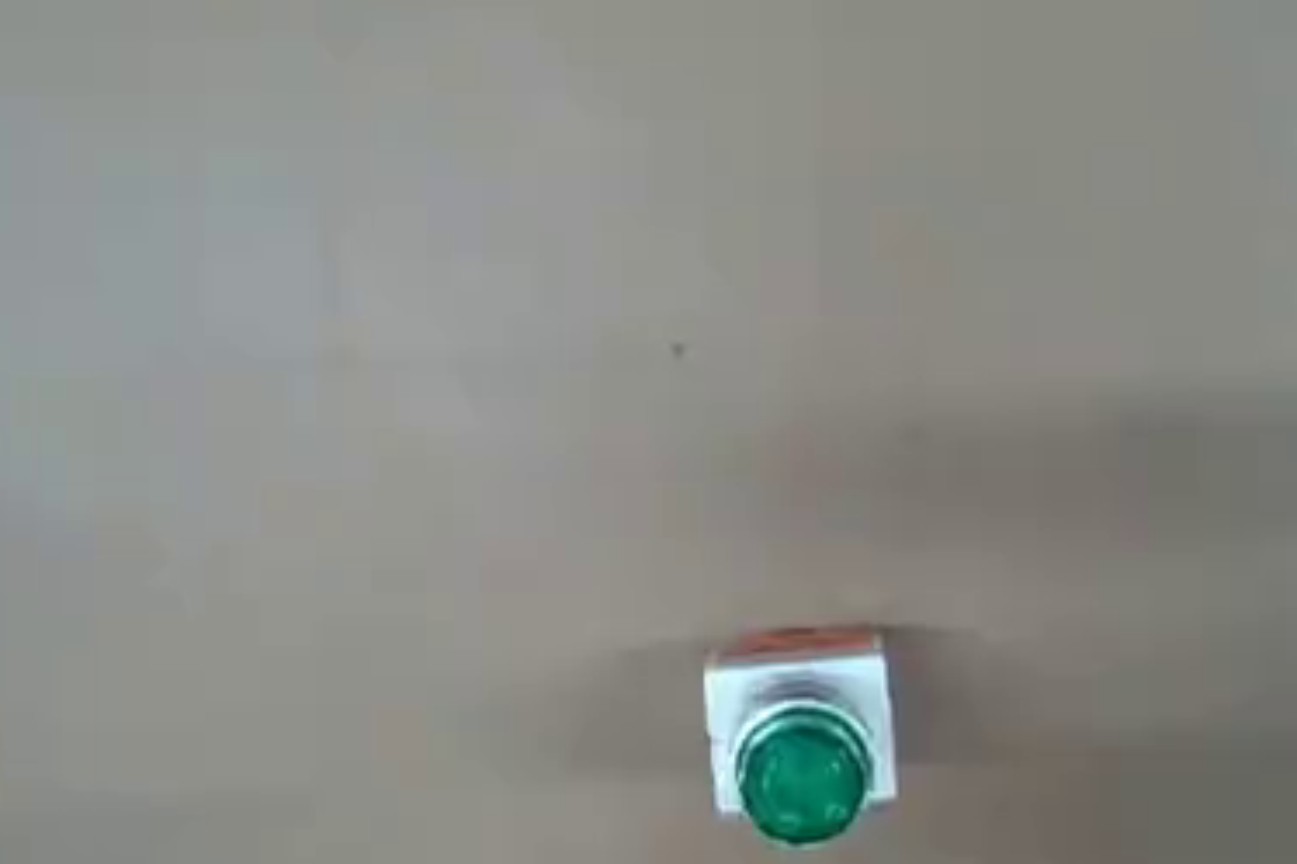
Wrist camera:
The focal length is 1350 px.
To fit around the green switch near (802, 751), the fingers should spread 2.3 centimeters.
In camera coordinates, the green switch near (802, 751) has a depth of 23.8 centimeters.
